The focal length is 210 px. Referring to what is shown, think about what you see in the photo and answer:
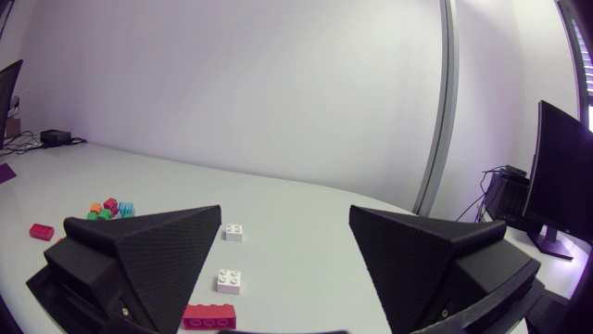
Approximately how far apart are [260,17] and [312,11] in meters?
0.20

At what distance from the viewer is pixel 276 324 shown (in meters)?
0.20

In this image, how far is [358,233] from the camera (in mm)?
98

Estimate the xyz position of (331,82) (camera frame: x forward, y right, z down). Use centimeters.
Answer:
(74.8, 16.0, -27.8)

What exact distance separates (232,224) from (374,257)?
0.40m

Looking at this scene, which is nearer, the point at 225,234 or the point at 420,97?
the point at 225,234

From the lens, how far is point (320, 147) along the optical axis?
2.623ft

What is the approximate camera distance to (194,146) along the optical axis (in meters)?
0.77

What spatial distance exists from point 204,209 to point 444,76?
0.79 metres

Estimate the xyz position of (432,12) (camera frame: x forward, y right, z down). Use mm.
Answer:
(679, 715, -715)

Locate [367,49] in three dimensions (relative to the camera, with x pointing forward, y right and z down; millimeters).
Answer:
(725, 315, -426)

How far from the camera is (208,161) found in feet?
2.59

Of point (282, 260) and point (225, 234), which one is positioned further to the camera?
point (225, 234)

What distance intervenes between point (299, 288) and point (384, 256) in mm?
263

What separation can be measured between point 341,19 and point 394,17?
0.26 meters

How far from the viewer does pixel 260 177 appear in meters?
0.77

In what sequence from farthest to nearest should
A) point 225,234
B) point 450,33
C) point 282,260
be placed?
point 450,33 > point 225,234 > point 282,260

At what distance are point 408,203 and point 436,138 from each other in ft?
1.34

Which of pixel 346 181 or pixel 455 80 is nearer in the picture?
pixel 455 80

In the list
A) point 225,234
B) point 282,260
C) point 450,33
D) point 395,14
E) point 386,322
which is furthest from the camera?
point 395,14

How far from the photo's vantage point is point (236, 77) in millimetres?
724

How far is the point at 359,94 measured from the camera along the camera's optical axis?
76.2cm

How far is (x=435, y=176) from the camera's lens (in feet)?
1.89
